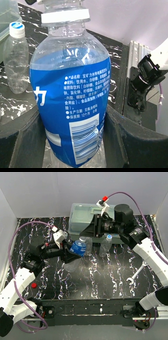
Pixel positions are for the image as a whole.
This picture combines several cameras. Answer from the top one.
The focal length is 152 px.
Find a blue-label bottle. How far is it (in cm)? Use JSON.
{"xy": [71, 91], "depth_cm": 9.0}
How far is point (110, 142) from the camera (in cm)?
10.4
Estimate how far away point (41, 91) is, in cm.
9.6
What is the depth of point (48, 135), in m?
0.111
